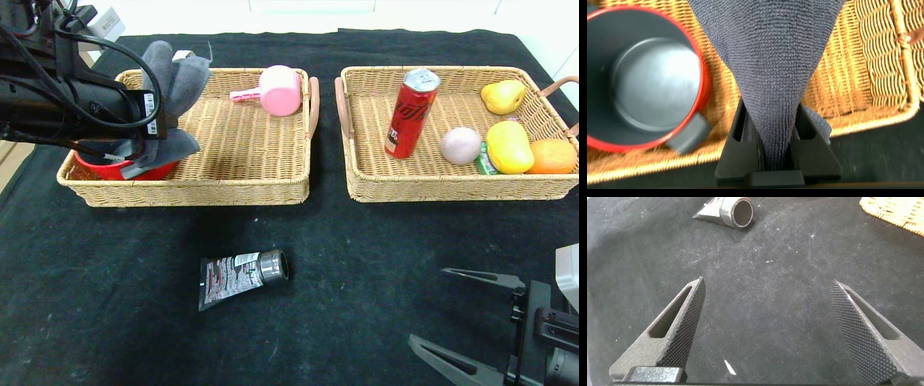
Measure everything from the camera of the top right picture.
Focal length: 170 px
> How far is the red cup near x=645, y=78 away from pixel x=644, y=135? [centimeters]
7.8 cm
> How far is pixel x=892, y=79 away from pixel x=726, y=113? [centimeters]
23.2 cm
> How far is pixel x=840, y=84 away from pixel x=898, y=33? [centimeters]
9.3 cm
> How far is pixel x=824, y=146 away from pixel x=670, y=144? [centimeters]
15.3 cm
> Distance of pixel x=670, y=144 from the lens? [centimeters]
17.2 cm
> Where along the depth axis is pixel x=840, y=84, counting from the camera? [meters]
0.262 m
